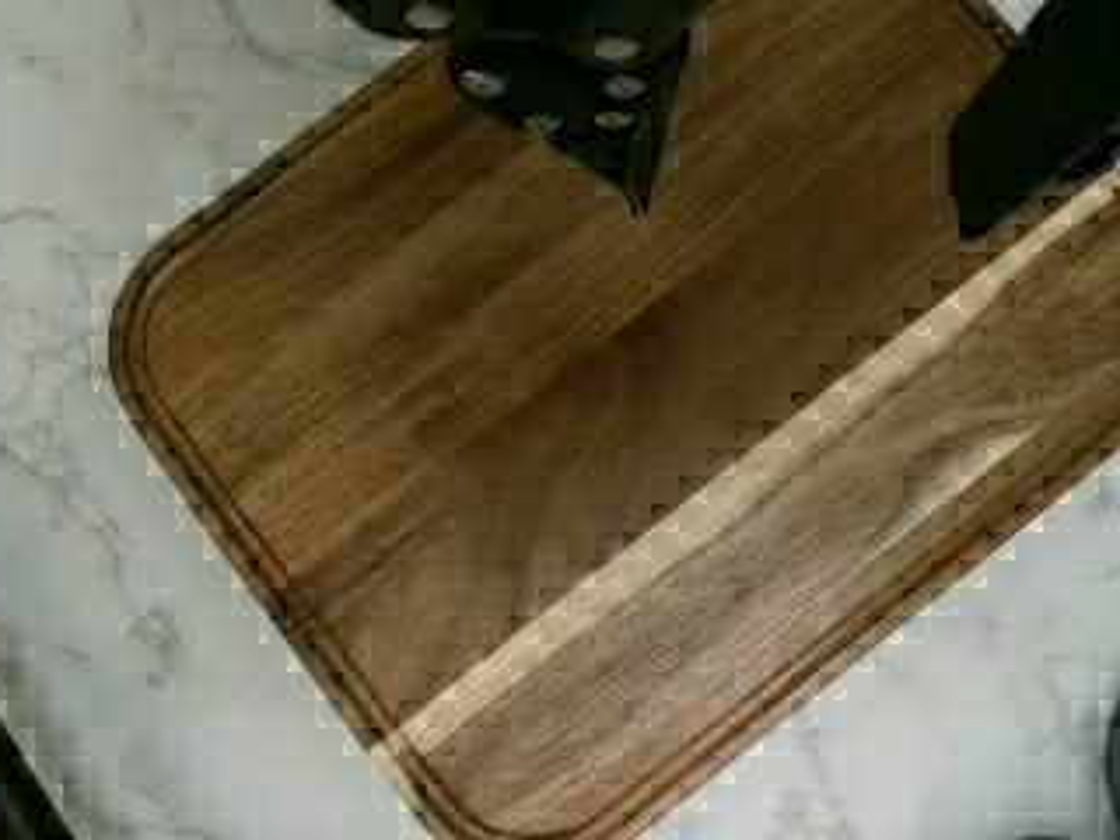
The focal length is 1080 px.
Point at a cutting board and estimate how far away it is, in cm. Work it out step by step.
Position in the image: (593, 456)
Endpoints: (282, 627), (962, 104)
Apparent size = sqrt((962 - 282)^2 + (627 - 104)^2) = 858 px
Real size: about 35.4 cm
Depth = focal length * real size / apparent size = 1080 * 35.4 / 858 = 44.6 cm
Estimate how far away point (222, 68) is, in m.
0.484
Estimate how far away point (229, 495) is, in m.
0.447
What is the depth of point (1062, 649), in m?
0.437
